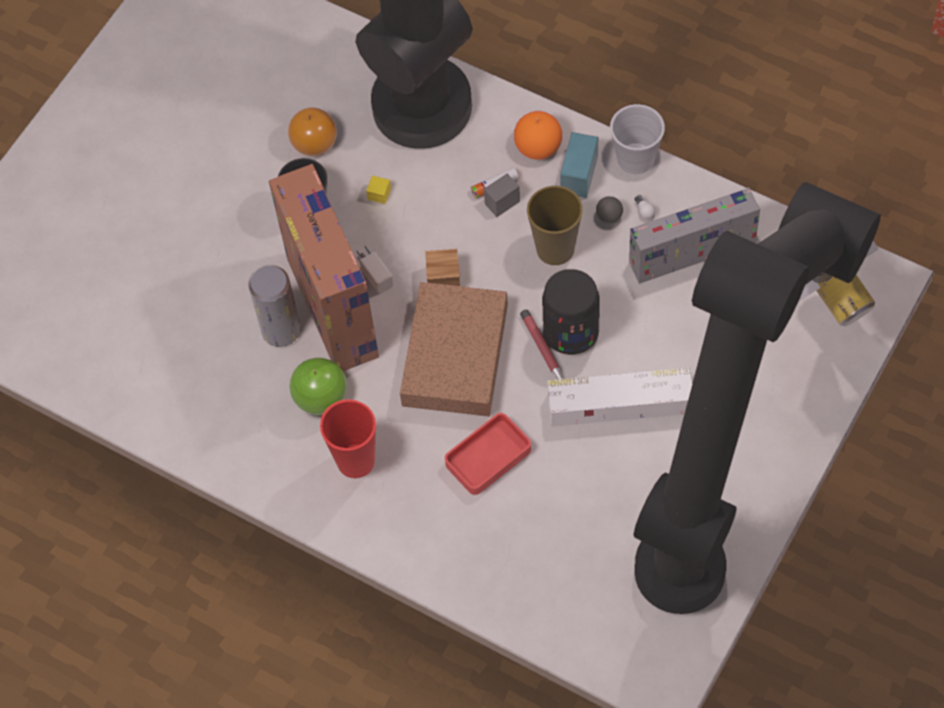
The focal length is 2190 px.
How far is the surface at (42, 546) from where the picture was taken?
=> 374 centimeters
Guess how far the surface at (565, 233) is from the lens.
=> 283 centimeters
distance the ball located at (609, 209) and the surface at (42, 546)
=> 134 centimeters
